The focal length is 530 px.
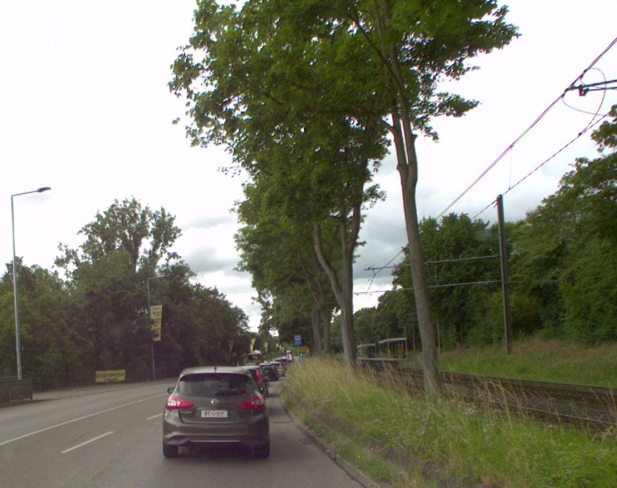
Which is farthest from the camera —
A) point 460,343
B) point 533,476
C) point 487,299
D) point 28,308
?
point 460,343

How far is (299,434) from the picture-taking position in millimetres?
11160

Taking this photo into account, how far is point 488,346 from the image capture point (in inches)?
1833

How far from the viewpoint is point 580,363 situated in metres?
26.5

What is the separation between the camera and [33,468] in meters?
6.75

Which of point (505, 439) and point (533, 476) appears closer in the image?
point (533, 476)

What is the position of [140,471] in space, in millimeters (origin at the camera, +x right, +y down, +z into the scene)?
(-2335, 3128, 6778)

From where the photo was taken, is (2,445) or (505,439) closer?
(505,439)

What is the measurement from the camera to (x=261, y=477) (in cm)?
689

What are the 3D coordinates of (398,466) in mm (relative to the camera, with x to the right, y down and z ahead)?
(974, 2393, 5869)

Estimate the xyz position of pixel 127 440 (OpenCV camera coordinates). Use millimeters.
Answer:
(-3603, 3822, 9706)

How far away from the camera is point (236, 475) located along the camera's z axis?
22.6 feet

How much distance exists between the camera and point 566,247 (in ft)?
122

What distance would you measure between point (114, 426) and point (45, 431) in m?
1.76

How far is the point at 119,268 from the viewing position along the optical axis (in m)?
53.1

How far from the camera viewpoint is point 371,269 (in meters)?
38.1

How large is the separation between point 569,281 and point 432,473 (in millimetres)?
29388

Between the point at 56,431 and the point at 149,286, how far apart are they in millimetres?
45886

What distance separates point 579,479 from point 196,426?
5.04m

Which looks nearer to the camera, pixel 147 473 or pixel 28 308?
pixel 147 473

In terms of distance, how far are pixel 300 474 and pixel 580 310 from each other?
28527 mm

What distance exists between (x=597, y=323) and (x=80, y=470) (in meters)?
30.0

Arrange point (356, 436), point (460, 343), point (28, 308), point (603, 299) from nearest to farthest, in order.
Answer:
1. point (356, 436)
2. point (603, 299)
3. point (28, 308)
4. point (460, 343)
